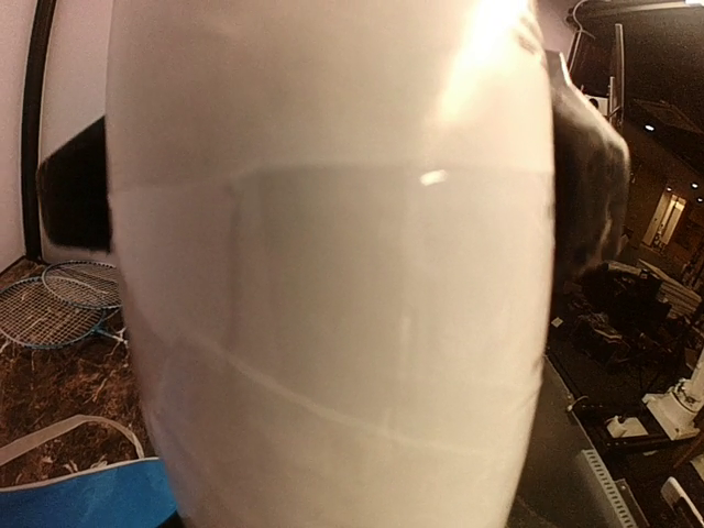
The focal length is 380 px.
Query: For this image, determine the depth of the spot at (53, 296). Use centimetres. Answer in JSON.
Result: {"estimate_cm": 54.9}
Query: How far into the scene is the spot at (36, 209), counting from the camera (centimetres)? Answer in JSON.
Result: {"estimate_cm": 63.8}
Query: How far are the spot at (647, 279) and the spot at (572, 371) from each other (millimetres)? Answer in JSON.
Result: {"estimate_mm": 1589}
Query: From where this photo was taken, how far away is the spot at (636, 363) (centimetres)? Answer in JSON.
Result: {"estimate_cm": 270.4}
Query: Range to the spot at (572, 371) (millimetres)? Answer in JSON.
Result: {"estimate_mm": 2392}
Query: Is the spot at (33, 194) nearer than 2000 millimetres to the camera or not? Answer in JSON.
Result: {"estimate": true}
